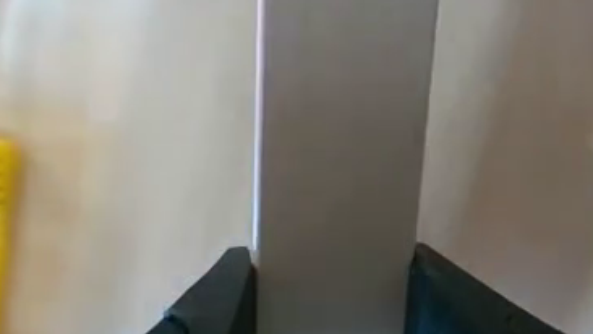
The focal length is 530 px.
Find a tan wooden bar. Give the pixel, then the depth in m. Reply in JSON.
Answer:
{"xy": [347, 130], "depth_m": 0.093}

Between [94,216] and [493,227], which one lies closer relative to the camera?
[493,227]

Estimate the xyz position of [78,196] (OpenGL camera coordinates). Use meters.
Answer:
(-0.102, -0.014, -0.242)

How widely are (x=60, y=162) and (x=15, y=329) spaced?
94 millimetres

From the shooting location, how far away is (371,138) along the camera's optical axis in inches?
3.67

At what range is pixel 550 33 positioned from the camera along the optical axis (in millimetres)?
160

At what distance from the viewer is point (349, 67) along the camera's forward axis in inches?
3.57

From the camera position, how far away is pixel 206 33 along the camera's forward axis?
0.210m

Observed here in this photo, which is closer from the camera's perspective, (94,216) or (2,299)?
(94,216)

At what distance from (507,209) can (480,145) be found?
0.072ft

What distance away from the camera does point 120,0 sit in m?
0.229

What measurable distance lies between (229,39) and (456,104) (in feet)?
0.295

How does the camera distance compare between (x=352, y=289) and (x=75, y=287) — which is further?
(x=75, y=287)

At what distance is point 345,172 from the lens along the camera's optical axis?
9.4 cm

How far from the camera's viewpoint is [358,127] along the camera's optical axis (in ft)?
0.304

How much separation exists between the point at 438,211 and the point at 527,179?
0.094ft

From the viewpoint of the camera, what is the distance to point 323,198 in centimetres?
9.4

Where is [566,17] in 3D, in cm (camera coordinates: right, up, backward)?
(7.9, 4.4, -15.8)
